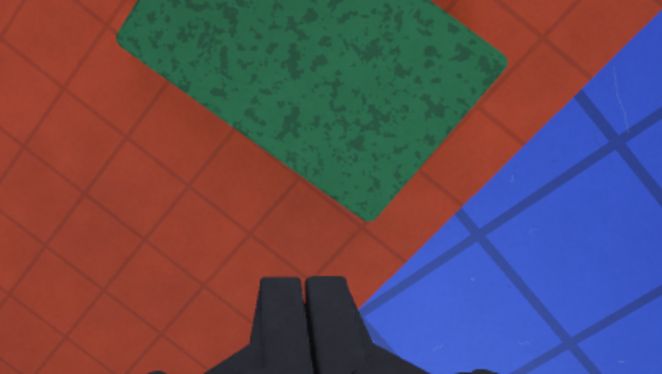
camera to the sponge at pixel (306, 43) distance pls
~14.8 cm.
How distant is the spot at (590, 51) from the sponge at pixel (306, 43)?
~9.6 cm.
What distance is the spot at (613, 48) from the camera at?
~18.4 cm.
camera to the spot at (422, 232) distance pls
~20.5 cm.
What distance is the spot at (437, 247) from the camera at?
~20.9 cm.
